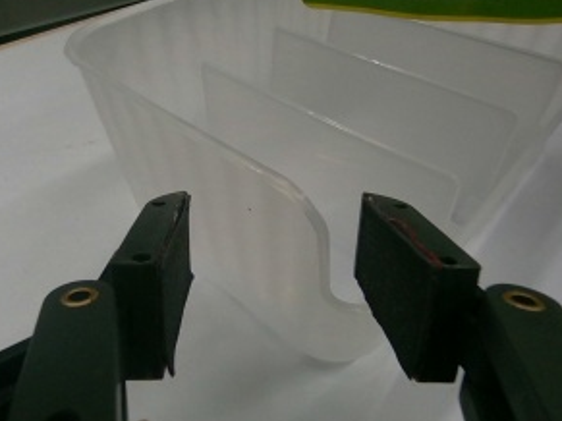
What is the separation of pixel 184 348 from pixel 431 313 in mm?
114

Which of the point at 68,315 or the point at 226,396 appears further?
the point at 226,396

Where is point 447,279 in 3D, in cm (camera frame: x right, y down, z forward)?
(2.7, 1.1, 7.4)

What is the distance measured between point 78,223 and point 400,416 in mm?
167

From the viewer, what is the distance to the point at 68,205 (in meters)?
0.213

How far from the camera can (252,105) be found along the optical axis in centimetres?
21.0

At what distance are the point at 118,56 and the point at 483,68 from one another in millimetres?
180

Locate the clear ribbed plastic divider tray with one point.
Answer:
(365,145)

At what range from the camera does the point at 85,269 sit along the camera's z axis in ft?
0.607

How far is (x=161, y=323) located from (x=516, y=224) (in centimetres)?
20.1

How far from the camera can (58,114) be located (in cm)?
27.2

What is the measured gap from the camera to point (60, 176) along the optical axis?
229 mm

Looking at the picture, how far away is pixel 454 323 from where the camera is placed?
0.076 m

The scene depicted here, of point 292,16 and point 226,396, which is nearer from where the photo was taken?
point 226,396

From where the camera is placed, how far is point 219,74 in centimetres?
21.5

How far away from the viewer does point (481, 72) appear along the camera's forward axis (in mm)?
223

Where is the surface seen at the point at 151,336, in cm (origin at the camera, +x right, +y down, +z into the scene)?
(-2.4, 2.3, 7.5)

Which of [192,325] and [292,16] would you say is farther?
[292,16]
